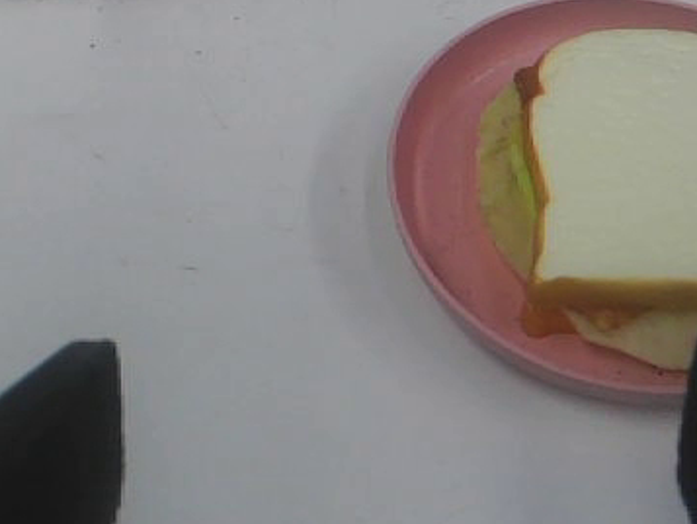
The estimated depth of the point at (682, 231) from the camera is 35.1cm.
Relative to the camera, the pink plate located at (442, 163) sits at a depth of 42.4cm.
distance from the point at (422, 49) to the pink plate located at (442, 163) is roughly 8.6cm
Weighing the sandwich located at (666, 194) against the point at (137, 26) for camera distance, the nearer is the sandwich located at (666, 194).
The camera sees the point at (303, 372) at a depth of 38.4cm.
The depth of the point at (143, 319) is 40.2cm.
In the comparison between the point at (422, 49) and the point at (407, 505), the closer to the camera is the point at (407, 505).
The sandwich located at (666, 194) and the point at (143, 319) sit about 21.1cm from each other.
